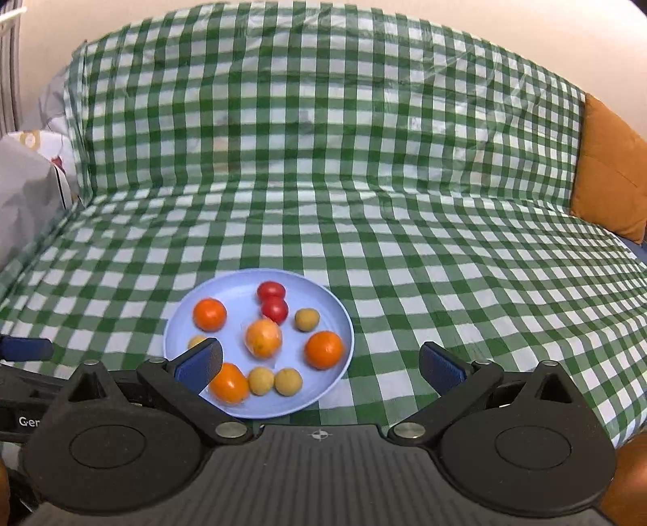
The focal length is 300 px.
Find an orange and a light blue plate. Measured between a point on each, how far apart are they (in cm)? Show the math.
Orange: at (324, 347), depth: about 28.4 cm
Light blue plate: at (234, 289), depth: about 37.0 cm
Offset across the image: about 12.3 cm
Depth offset = 37.0 - 28.4 = 8.6 cm
Total distance = sqrt(offset across the image^2 + depth offset^2) = sqrt(12.3^2 + 8.6^2) = 15.0 cm
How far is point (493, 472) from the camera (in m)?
0.039
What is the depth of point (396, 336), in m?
0.339
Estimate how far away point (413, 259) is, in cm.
45.7
